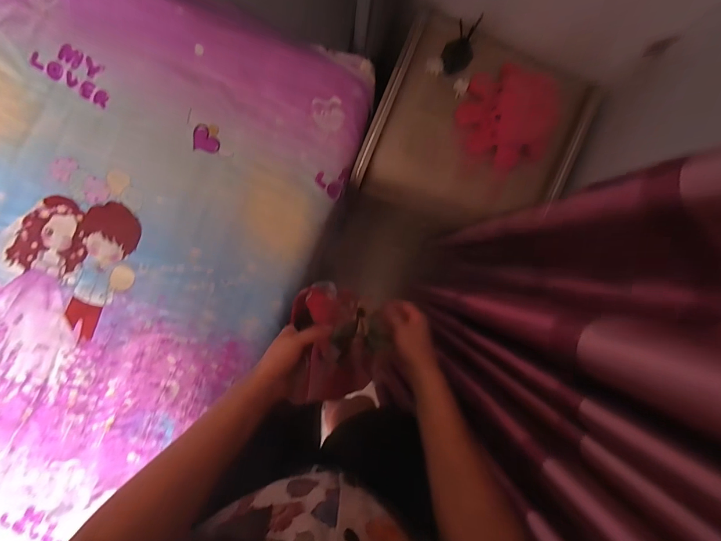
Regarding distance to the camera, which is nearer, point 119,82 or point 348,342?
point 348,342

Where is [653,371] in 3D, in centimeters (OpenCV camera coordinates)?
(22.5, 7.8, 25.6)

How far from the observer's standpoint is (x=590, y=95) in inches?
28.96

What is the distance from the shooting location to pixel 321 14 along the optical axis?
2.108 feet

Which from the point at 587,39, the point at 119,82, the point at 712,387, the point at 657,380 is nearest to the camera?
the point at 712,387

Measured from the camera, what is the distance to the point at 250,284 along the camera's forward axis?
69.6cm

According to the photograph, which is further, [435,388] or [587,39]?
[587,39]

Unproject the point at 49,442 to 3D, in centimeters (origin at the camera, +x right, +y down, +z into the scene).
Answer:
(-67.0, 36.9, 69.7)

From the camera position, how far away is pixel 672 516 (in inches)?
9.38

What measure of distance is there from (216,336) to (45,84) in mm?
612

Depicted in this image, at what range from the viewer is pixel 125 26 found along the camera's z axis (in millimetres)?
655

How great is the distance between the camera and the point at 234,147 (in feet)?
2.232

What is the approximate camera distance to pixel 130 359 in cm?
68.2

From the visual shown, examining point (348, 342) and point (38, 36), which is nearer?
point (348, 342)

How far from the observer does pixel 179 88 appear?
0.664 meters

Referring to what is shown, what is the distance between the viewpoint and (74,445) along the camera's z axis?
67.7cm

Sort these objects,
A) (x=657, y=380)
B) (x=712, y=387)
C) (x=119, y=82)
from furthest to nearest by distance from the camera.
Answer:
(x=119, y=82)
(x=657, y=380)
(x=712, y=387)

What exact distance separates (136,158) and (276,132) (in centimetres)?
29.1

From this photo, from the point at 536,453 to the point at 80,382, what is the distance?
2.750 feet

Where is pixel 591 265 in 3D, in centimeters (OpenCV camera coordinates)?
(36.3, -0.8, 52.2)

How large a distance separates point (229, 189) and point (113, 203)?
0.780 feet

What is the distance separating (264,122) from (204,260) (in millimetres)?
312

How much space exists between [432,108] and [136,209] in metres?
0.658
